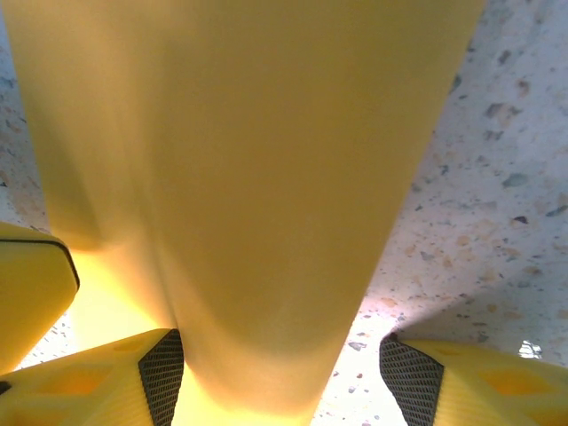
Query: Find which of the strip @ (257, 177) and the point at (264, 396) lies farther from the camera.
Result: The point at (264, 396).
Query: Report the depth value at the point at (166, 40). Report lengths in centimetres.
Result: About 6.3 centimetres.
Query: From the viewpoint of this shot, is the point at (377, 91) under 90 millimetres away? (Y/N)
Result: Y.
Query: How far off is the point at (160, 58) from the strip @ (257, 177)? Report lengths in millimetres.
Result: About 29 millimetres.
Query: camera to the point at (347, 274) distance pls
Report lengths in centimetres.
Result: About 7.9 centimetres.
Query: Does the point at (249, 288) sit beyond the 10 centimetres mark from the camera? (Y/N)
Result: N.
